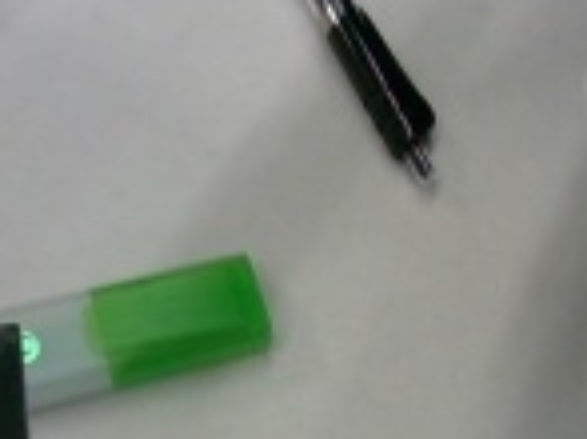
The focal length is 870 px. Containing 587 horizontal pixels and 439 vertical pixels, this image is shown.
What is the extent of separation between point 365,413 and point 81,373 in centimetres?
6.8

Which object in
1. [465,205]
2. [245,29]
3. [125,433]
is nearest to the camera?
[125,433]

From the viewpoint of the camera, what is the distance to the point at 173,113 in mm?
244

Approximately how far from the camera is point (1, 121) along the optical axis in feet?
0.779

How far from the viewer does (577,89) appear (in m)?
0.261

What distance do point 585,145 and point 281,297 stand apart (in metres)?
0.100

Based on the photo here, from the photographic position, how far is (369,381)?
0.211 m

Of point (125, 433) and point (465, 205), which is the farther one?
point (465, 205)

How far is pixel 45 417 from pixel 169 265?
0.049m

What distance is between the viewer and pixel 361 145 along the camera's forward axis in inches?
9.63

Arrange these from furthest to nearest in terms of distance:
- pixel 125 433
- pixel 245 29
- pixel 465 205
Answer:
pixel 245 29 > pixel 465 205 > pixel 125 433

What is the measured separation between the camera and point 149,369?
0.648 feet

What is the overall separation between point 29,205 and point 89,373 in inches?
2.18

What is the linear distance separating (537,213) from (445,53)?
0.057 m

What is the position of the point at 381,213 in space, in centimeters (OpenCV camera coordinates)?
(2.3, -0.1, 23.5)

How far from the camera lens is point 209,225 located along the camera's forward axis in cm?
22.8

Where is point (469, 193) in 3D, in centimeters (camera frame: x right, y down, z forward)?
(4.7, -0.6, 24.0)

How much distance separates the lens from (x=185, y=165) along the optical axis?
0.236m

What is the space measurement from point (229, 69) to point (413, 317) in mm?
89

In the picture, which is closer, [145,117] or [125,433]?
[125,433]

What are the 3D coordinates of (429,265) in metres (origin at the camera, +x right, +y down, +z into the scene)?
(0.035, 0.012, 0.228)

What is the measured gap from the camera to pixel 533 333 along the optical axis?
0.728 ft
